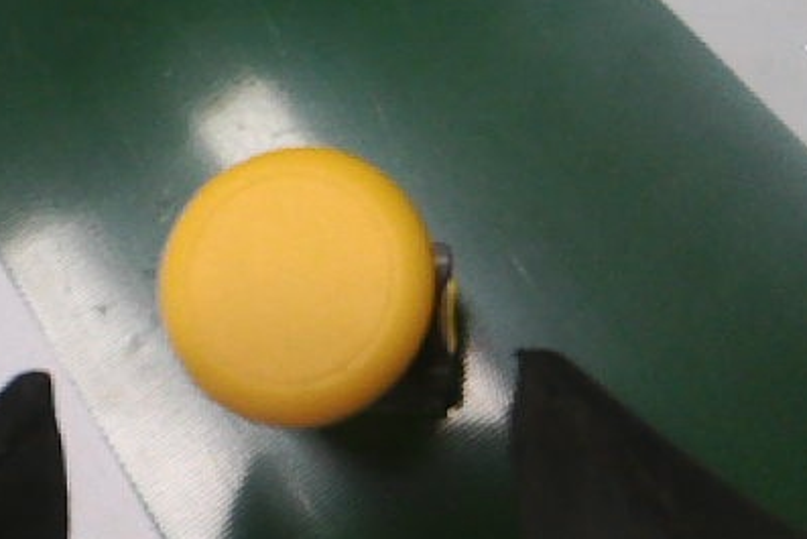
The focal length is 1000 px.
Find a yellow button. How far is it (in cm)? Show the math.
Pixel: (297, 271)
Edges: (296, 149), (296, 426)
Apparent span = 426 - 149 = 277 px
Actual span ≈ 3.6 cm
Distance = focal length × actual span / apparent span = 1000 × 3.6 / 277 = 13.0 cm
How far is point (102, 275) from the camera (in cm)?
21.9
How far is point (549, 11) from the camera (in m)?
0.216
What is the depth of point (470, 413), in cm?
19.5
